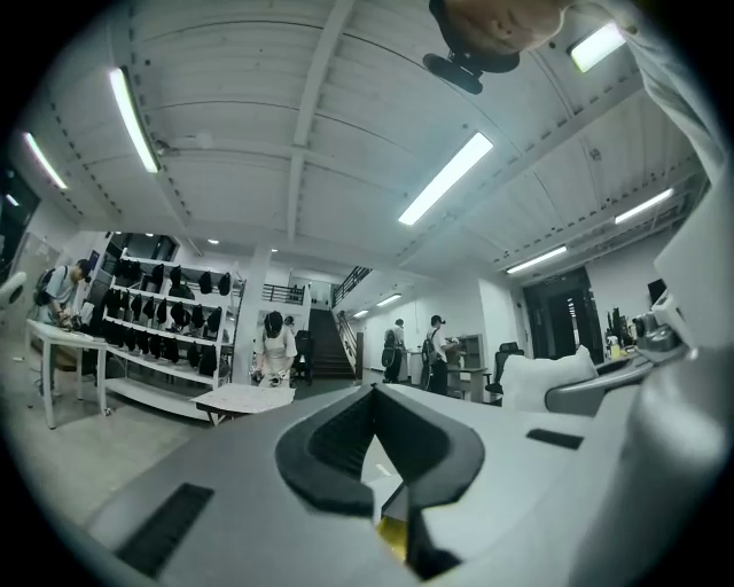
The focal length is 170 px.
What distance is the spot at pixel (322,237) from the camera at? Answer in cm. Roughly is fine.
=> around 277 centimetres
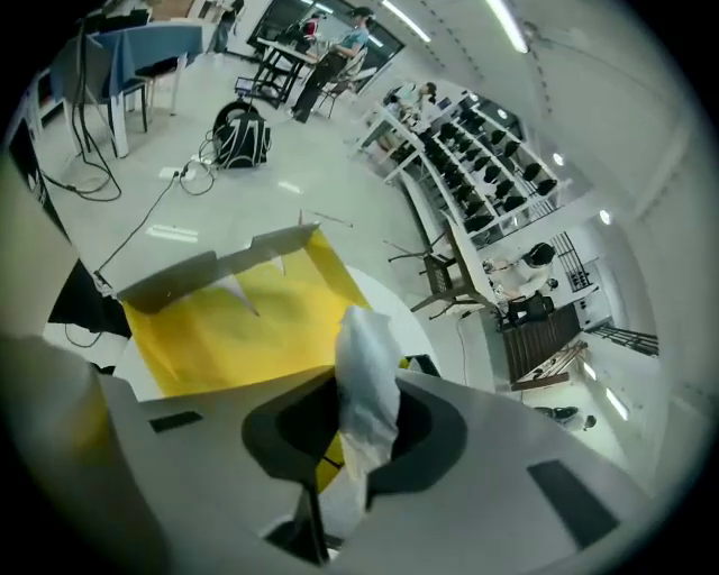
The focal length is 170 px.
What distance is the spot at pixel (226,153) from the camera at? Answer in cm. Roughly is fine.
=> around 73 centimetres
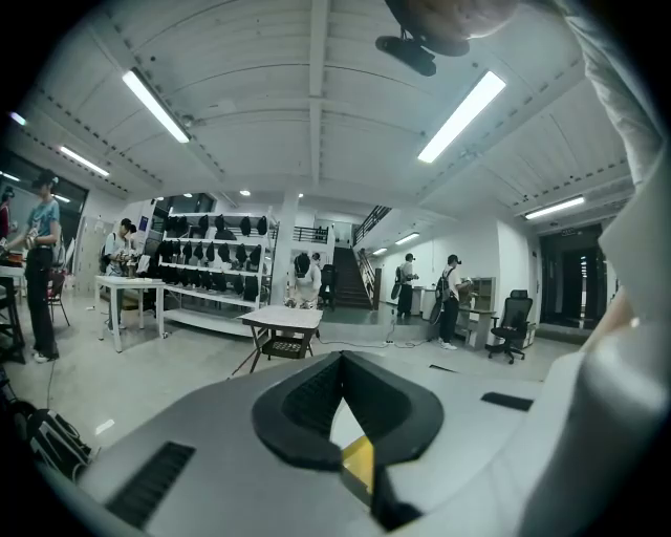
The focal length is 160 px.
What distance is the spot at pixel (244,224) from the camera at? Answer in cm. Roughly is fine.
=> around 196 centimetres
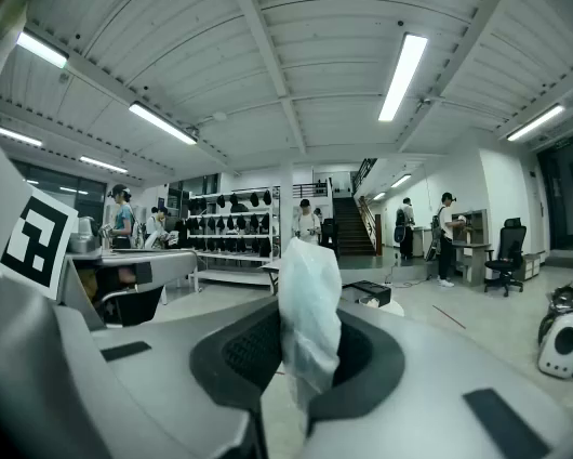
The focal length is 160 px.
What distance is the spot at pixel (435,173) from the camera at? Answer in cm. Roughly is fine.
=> around 282 centimetres
